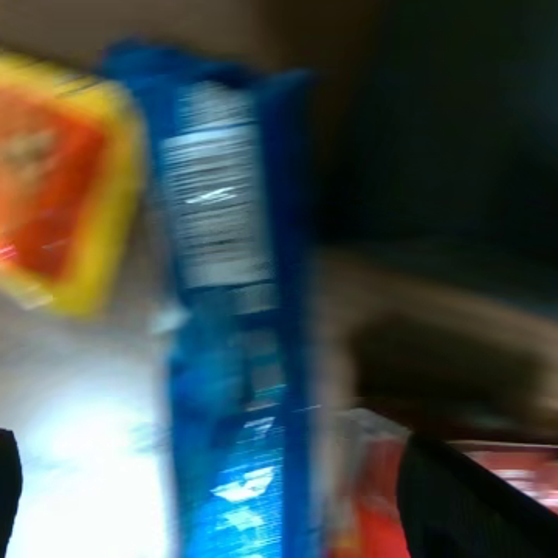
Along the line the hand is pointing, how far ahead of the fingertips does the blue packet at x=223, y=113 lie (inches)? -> 2.0 in
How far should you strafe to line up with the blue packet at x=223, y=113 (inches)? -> right by 0.2 in
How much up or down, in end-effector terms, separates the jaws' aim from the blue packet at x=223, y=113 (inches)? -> up by 2.2 in
